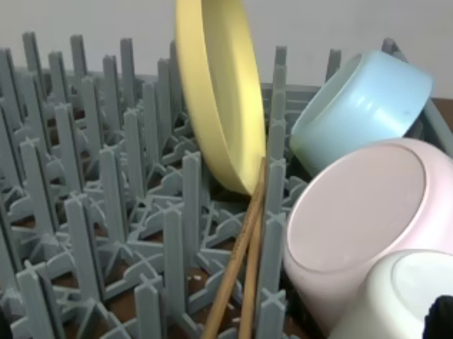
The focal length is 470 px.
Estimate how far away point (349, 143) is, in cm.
31.9
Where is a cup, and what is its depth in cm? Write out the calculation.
Position in the image: (365, 109)
Opposite edges: (306, 167), (408, 65)
Apparent size = sqrt((408 - 306)**2 + (167 - 65)**2) = 144 px
True size ~ 10.1 cm
Depth = focal length * true size / apparent size = 470 * 10.1 / 144 = 33.0 cm
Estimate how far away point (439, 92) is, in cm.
59.2
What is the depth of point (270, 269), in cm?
24.7
